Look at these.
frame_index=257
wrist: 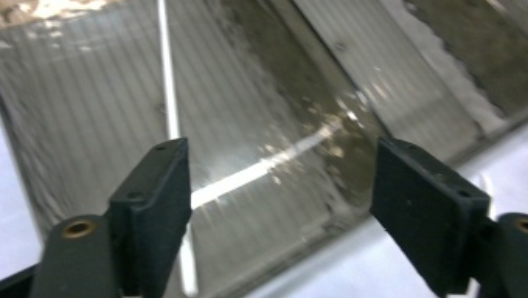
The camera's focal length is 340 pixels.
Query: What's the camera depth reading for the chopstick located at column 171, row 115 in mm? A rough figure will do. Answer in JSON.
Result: {"result_mm": 235}
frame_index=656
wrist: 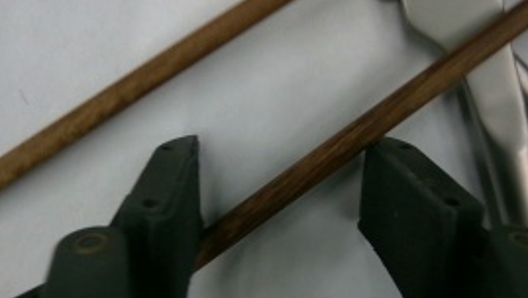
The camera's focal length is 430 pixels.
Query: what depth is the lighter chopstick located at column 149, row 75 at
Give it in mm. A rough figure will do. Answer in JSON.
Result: {"result_mm": 101}
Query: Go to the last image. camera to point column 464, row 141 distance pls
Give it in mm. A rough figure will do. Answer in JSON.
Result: {"result_mm": 108}
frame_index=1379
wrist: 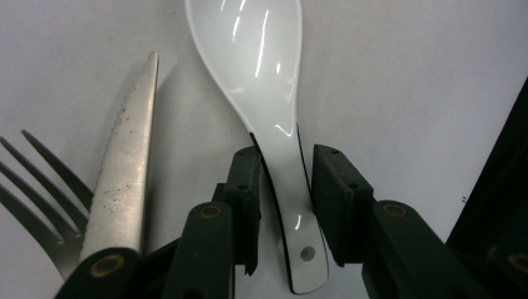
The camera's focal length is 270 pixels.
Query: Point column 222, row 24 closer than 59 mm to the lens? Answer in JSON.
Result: {"result": false}
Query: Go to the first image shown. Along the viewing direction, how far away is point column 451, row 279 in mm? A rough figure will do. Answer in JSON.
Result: {"result_mm": 74}
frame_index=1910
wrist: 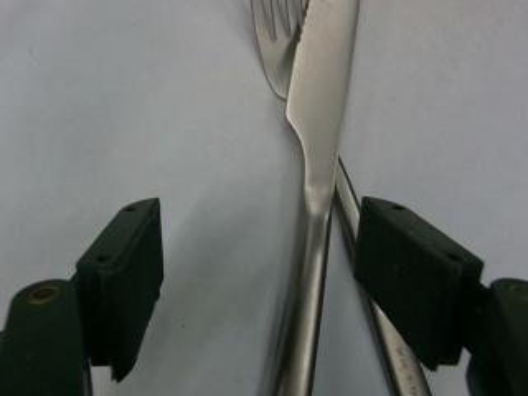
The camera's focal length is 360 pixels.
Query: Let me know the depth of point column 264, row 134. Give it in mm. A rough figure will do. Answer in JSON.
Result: {"result_mm": 133}
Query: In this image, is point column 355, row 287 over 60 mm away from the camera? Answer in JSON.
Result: {"result": true}
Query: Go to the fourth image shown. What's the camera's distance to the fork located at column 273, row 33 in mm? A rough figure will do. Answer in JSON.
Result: {"result_mm": 135}
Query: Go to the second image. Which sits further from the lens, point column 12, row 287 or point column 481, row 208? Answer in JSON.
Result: {"result": "point column 12, row 287"}
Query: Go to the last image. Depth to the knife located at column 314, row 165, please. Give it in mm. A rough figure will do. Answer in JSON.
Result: {"result_mm": 132}
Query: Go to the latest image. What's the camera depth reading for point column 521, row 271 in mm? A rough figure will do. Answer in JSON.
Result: {"result_mm": 146}
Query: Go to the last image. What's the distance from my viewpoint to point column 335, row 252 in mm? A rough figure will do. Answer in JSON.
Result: {"result_mm": 133}
